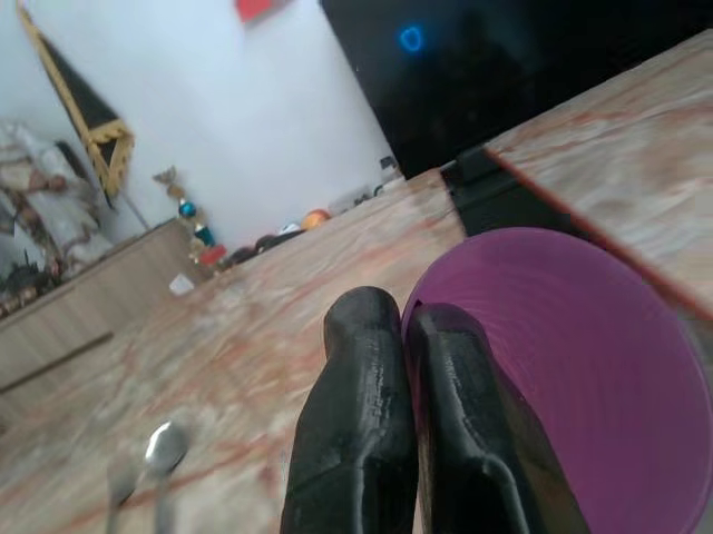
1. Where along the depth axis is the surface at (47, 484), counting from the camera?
Roughly 50.4 centimetres.
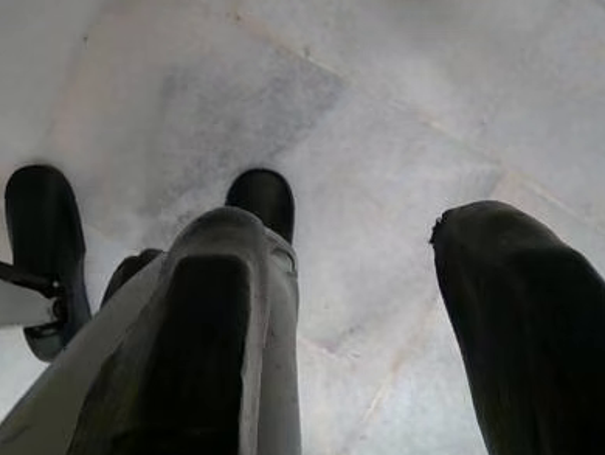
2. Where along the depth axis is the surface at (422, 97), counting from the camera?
Roughly 63.0 centimetres.
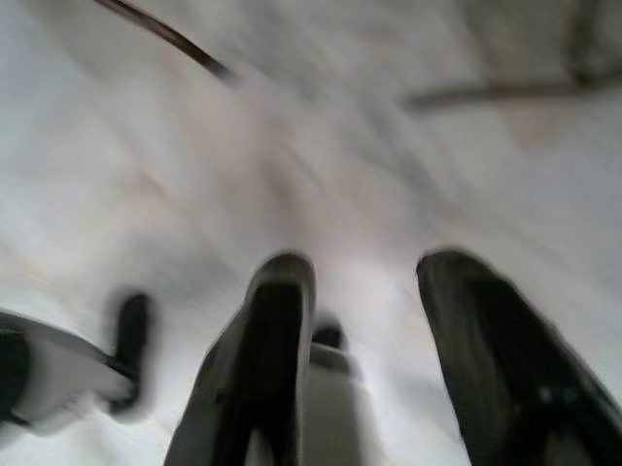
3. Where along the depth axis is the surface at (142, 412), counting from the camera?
Roughly 64.2 centimetres.
